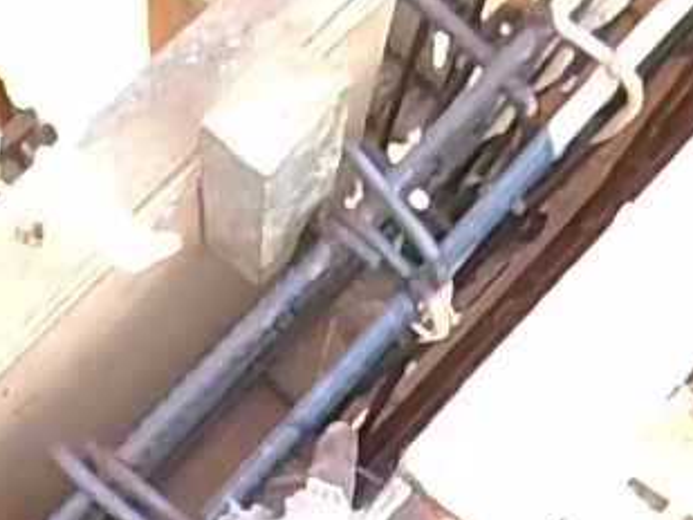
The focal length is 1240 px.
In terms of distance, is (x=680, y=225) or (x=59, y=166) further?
(x=680, y=225)

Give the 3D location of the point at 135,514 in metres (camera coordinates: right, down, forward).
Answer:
(-0.094, 0.113, 0.545)

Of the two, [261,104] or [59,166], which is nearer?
[261,104]

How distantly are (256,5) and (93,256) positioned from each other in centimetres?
14.6

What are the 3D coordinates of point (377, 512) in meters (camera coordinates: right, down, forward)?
(0.013, 0.104, 0.513)

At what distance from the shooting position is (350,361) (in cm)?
57.9

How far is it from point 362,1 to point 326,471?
22.5cm

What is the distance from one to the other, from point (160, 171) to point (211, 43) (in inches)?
2.71

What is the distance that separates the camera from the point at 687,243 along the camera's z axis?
2751 millimetres

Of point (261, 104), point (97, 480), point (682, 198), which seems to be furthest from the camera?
point (682, 198)

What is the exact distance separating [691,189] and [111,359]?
7.230ft

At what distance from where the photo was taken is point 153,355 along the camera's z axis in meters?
0.679

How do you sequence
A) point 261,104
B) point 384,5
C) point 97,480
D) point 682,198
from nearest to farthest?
point 261,104, point 97,480, point 384,5, point 682,198

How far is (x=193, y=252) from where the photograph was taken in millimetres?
635

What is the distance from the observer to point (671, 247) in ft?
9.045

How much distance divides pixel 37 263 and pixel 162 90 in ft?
0.333

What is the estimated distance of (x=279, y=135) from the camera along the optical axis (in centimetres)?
49.3

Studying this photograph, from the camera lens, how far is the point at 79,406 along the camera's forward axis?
65.2 centimetres

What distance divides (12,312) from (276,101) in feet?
0.492

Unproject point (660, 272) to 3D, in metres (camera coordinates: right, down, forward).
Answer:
(0.687, 0.028, 2.804)

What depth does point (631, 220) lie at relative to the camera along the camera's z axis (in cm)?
277.4

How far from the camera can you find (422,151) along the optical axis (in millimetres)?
616

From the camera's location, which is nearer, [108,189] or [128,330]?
[108,189]
